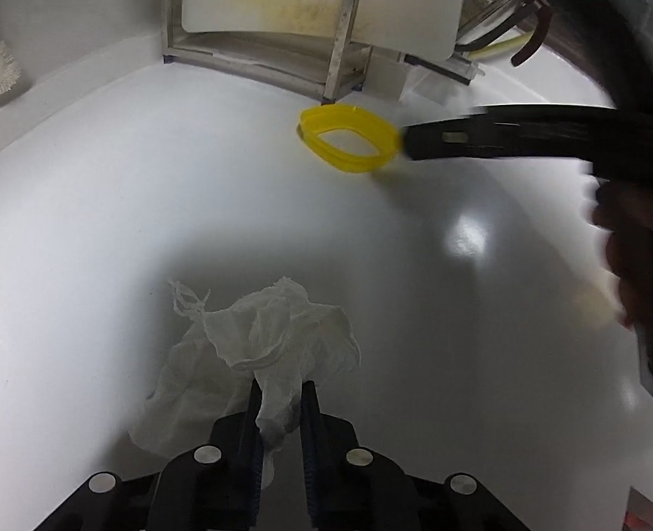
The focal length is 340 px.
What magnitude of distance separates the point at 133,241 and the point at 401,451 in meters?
0.169

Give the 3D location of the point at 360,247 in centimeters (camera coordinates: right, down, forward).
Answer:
(2.0, -1.0, 19.3)

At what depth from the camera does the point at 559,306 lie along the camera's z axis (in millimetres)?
209

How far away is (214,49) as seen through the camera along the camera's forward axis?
295 mm

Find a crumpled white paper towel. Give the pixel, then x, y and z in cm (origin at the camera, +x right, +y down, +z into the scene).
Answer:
[261,345], at (-2.1, 2.6, 10.9)

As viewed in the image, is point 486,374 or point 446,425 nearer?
point 446,425

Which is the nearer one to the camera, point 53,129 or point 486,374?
point 486,374

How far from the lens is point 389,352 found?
156 millimetres

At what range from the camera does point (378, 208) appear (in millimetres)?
218

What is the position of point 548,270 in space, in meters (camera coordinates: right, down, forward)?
(0.179, -0.002, 0.230)

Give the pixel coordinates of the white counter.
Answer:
[61, 245]

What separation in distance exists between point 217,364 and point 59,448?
0.082 metres

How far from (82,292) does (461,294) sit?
0.681 ft

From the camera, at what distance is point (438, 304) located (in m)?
0.181

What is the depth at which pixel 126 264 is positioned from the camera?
0.152 m

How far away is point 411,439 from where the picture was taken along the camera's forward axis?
132mm

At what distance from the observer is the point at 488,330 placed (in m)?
0.179

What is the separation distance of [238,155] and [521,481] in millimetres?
263

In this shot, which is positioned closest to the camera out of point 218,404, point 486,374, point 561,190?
point 218,404
